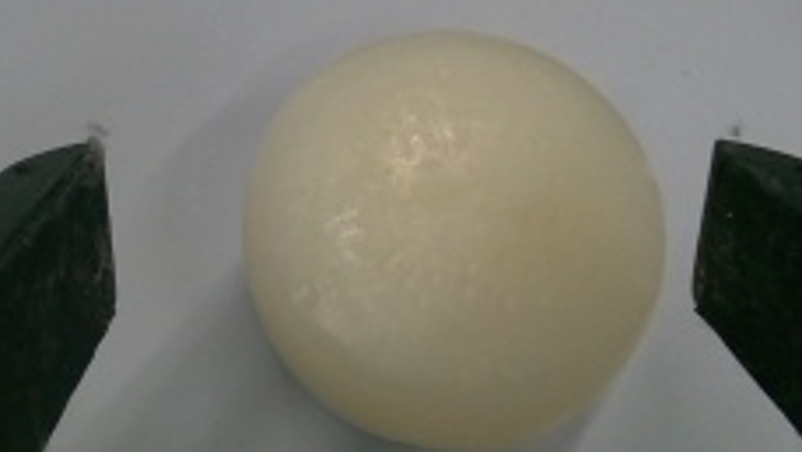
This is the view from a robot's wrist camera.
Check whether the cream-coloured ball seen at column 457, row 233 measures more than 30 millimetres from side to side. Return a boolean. True
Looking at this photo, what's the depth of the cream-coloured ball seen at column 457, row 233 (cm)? 11.2
